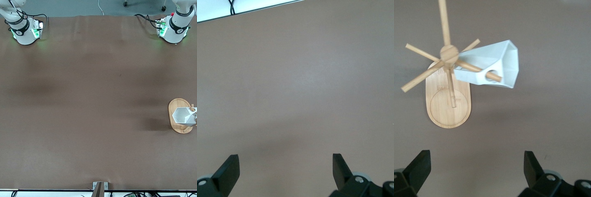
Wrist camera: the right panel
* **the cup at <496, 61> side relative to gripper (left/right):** Right
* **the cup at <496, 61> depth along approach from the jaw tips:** 0.094 m
